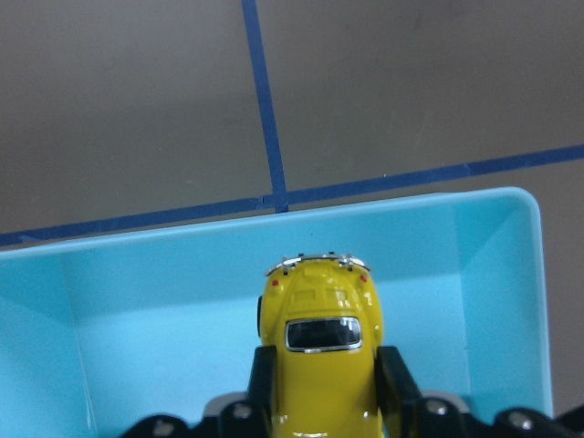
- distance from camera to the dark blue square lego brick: Can't see any dark blue square lego brick.
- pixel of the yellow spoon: Not found.
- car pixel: x=321, y=315
